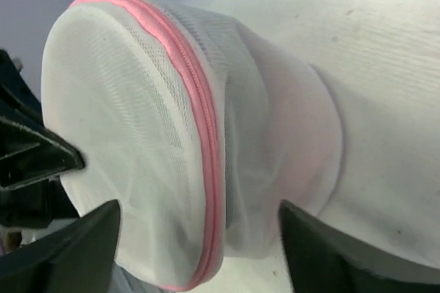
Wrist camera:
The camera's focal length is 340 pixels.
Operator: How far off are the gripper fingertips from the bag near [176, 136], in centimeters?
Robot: Roughly 3.3cm
